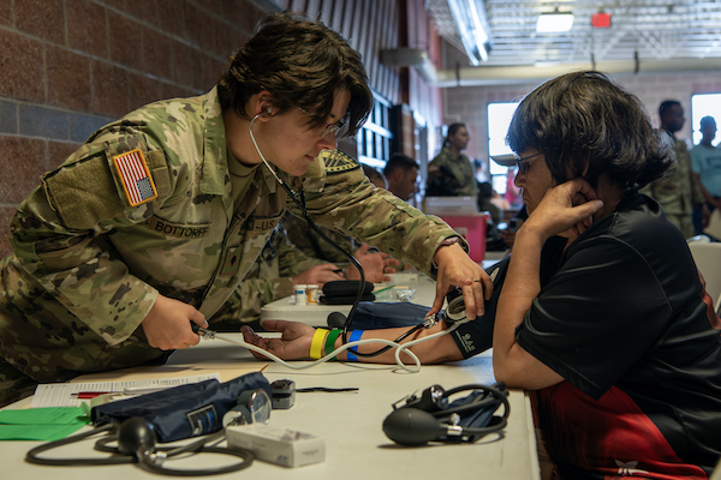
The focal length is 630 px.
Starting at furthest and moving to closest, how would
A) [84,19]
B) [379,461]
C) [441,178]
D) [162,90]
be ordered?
[441,178]
[162,90]
[84,19]
[379,461]

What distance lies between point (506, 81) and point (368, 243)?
10021mm

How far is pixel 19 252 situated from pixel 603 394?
3.23 ft

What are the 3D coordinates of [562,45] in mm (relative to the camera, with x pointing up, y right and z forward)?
(3630, 3764, 11781)

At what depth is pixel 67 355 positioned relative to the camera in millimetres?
1240

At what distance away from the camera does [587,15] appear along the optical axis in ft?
31.8

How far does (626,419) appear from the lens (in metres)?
1.02

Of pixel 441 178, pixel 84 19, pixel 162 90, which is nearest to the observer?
pixel 84 19

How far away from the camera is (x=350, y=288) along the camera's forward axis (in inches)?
69.4

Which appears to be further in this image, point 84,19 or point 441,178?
point 441,178

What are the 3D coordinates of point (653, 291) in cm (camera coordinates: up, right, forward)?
(-8, 46, 100)

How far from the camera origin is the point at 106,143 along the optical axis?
1.04 metres

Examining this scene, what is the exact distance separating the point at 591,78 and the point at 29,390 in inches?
48.7

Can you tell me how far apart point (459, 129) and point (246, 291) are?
5.40m

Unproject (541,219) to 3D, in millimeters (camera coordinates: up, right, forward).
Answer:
(37, 321, 1125)

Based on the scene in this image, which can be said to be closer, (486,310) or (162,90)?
(486,310)

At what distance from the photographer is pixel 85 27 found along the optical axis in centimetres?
223

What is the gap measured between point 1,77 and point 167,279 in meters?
1.03

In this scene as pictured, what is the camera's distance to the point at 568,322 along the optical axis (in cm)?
100

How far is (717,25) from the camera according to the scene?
33.7 ft

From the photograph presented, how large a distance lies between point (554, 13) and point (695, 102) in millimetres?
5957

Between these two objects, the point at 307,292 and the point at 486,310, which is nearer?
the point at 486,310

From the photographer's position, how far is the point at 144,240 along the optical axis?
1198 mm
